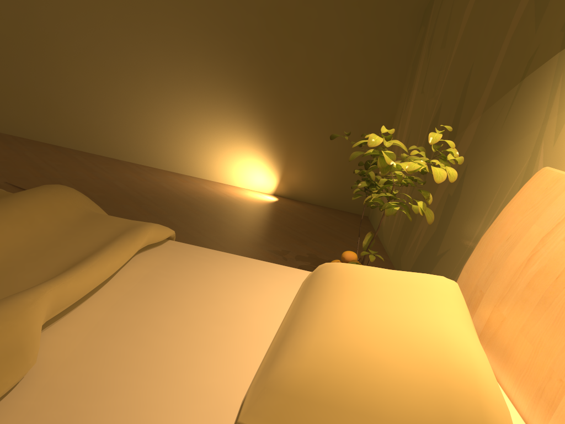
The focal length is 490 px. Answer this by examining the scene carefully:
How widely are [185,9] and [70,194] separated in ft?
9.88

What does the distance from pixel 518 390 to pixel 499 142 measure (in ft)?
3.89

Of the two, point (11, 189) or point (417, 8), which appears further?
point (417, 8)

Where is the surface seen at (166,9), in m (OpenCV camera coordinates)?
(-0.97, -1.71, 4.11)

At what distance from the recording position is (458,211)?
90.1 inches

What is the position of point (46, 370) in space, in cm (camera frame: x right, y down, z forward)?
(-42, 28, 86)

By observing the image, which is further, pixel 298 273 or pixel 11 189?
pixel 11 189

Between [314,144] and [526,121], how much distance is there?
103 inches

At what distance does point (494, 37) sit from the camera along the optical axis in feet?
7.63

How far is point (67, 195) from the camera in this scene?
5.12 feet

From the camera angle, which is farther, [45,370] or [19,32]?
[19,32]

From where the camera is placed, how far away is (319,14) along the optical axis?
408cm

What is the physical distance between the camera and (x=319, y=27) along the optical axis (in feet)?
13.5

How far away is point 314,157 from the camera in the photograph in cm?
436

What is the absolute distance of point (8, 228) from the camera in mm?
1225

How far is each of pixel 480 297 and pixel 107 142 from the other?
3.78 meters

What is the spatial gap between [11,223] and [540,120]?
5.57 ft

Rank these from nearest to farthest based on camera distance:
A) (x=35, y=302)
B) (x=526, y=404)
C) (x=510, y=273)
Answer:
(x=35, y=302)
(x=526, y=404)
(x=510, y=273)

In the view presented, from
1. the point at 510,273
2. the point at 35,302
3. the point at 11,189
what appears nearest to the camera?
the point at 35,302

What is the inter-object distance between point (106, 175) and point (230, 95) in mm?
1258

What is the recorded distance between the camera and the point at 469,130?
238 centimetres

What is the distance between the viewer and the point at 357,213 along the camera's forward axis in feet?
14.7

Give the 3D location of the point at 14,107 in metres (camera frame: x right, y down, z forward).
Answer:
(-2.39, -0.93, 4.36)
